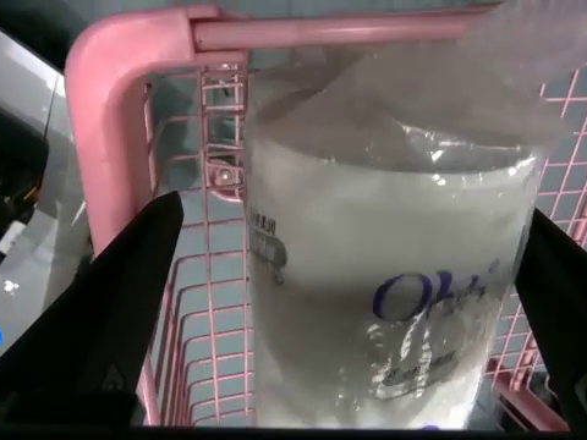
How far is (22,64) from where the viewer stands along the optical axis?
0.51m

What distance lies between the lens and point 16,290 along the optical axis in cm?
64.0

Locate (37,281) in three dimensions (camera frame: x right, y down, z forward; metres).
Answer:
(-0.403, 0.097, 0.633)

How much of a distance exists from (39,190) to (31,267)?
127 mm

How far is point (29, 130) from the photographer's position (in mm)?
544

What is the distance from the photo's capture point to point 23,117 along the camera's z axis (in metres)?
0.54

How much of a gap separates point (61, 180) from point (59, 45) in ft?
0.87

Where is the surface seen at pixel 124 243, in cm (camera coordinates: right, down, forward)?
(-4.6, 0.7, 11.0)

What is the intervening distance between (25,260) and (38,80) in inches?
10.95

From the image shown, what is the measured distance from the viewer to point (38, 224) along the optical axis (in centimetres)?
59.7

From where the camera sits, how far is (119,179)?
0.12 metres

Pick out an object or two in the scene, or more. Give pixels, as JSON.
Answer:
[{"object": "pink cart", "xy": [133, 73]}]

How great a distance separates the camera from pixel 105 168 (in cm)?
12.2

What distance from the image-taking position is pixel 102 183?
0.408 ft

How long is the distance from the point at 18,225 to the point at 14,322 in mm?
174
